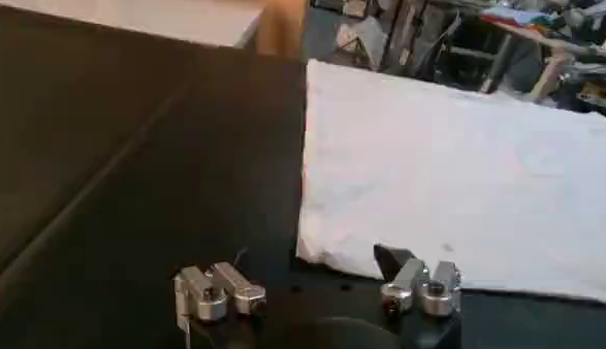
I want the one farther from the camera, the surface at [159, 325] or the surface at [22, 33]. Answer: the surface at [22, 33]
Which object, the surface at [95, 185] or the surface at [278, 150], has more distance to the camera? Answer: the surface at [278, 150]
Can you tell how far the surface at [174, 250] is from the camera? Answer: about 9.9 inches
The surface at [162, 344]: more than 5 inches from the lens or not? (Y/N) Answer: Y
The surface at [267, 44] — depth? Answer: about 46.1 inches
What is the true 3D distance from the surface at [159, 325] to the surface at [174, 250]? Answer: about 2.4 inches
